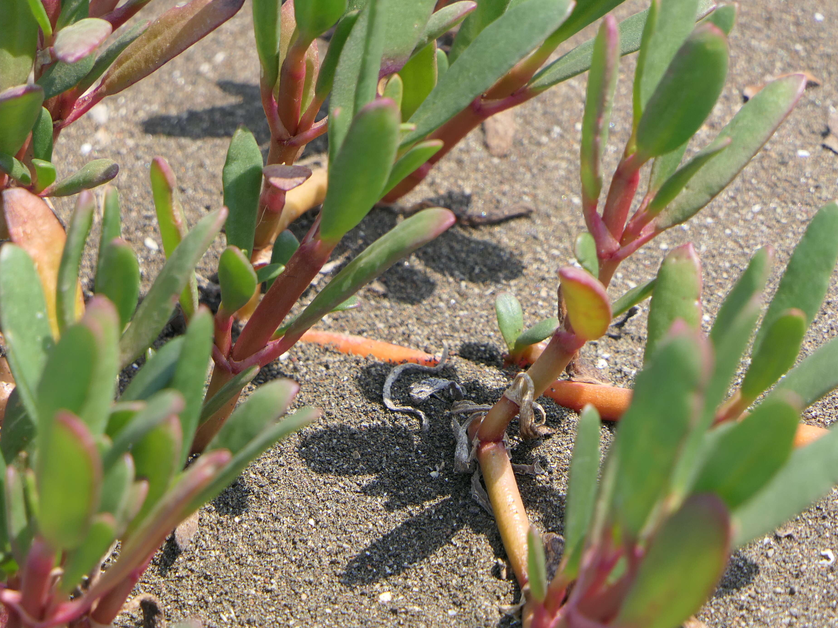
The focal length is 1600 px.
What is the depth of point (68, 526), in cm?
23.6
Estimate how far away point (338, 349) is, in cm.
36.5
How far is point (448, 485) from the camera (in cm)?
33.0
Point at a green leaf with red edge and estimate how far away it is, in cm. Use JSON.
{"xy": [656, 430], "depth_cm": 22.3}
